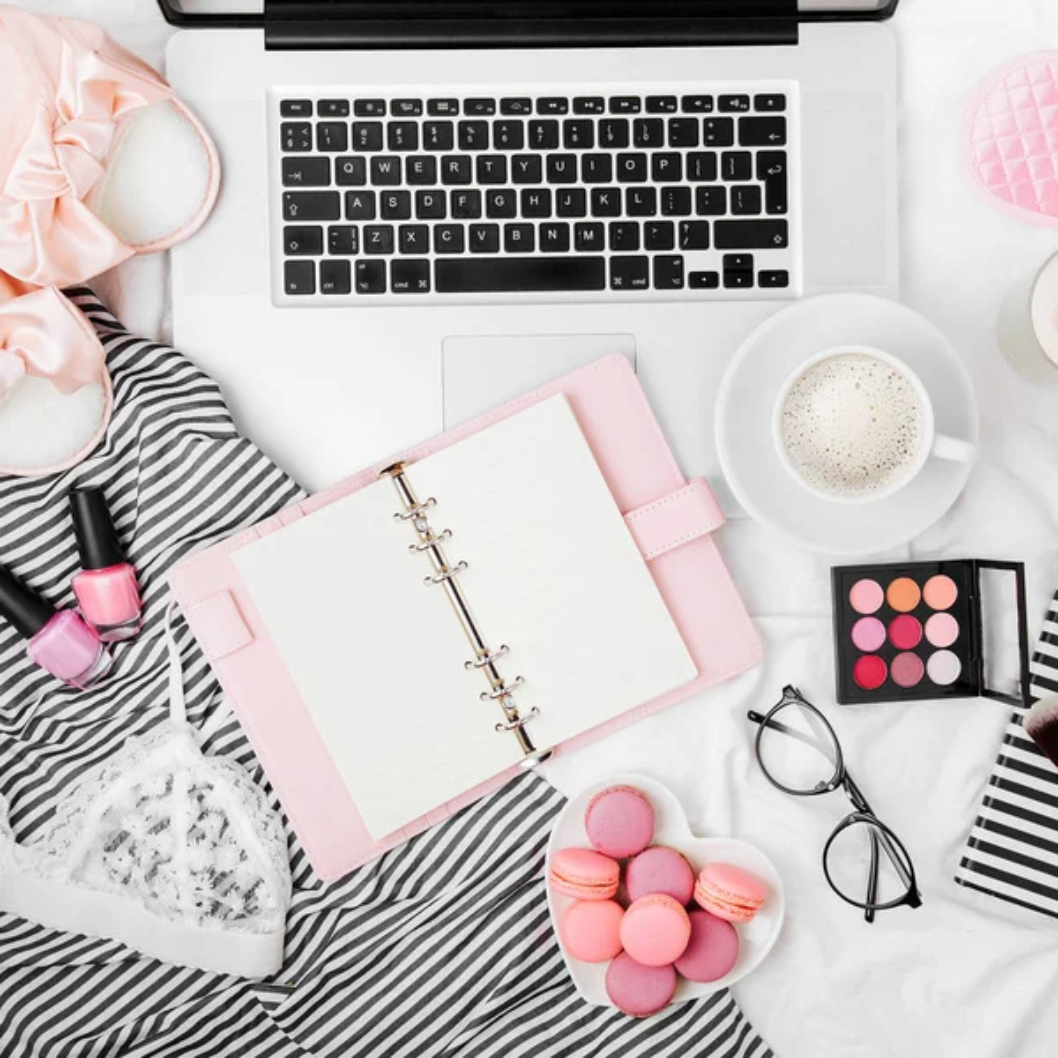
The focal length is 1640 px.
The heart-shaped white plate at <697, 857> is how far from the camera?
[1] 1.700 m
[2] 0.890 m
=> 2
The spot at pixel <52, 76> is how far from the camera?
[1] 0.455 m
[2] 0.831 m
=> 2
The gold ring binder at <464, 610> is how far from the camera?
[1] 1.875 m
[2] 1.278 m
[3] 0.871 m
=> 3
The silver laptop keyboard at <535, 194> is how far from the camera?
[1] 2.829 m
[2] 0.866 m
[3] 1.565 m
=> 2
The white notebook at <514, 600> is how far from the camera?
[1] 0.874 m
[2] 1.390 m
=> 1
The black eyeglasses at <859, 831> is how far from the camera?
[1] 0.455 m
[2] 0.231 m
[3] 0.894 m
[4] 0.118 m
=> 3
